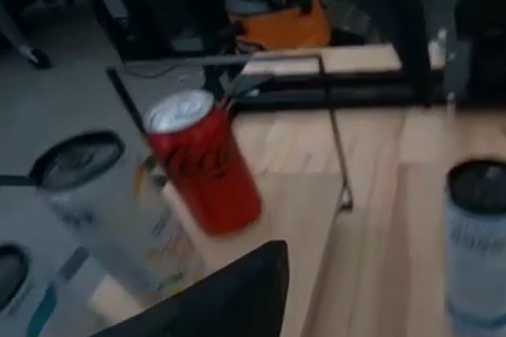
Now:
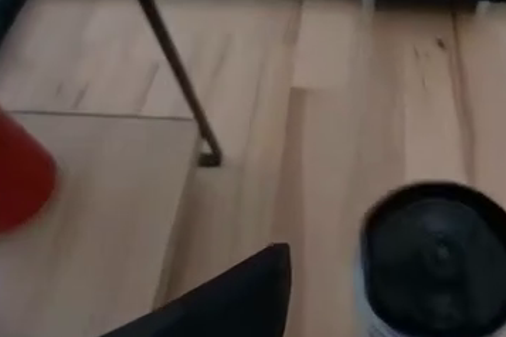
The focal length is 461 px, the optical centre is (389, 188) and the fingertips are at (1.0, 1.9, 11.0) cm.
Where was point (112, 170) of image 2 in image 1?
[292, 204]
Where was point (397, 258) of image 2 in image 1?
[467, 192]
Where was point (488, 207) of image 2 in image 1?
out of view
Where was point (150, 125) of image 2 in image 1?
[314, 178]
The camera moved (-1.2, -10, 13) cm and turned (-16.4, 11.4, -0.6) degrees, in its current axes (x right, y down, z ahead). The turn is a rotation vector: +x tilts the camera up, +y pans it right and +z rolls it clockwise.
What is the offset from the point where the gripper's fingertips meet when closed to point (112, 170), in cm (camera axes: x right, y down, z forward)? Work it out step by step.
Same point in image 1: (292, 204)
Lens distortion: small
Corrected for the turn = (292, 204) rotated by (16.4, -11.4, 0.6) degrees = (185, 64)
Shift in y = 64 - 170 = -106 px
Pixels from centre = 64 - 188 = -124 px
Depth = (focal length * move down - pixels from centre * move ahead) / shift = (461 * (-10) - (-124) * 13) / (-106) = (-4610 - (-1612)) / (-106) = -2998 / (-106) = 28.3 cm
Right of the camera: about -17.2 cm
Down from the camera: about -1.1 cm
From the fingertips = (right, down, depth) - fingertips = (-17.2, -1.1, 28.3) - (1.0, 1.9, 11.0) = (-18.2, -3.0, 17.3) cm
Would the fingertips close on that exact spot? no
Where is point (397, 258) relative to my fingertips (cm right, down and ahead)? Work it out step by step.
Same point in image 1: (467, 192)
Lens distortion: small
Corrected for the turn = (467, 192) rotated by (16.4, -11.4, 0.6) degrees = (376, 57)
Shift in y = 57 - 258 = -201 px
Pixels from centre = 57 - 188 = -131 px
Depth = (focal length * move down - pixels from centre * move ahead) / shift = (461 * (-10) - (-131) * 13) / (-201) = (-4610 - (-1703)) / (-201) = -2907 / (-201) = 14.5 cm
Right of the camera = (x - centre x) * depth / focal length = (397 - 389) * 14.5 / 461 = 0.3 cm
Down from the camera = (y - centre y) * depth / focal length = (258 - 188) * 14.5 / 461 = 2.2 cm
From the fingertips = (right, down, depth) - fingertips = (0.3, 2.2, 14.5) - (1.0, 1.9, 11.0) = (-0.7, 0.3, 3.5) cm
Would the fingertips close on that exact spot? no
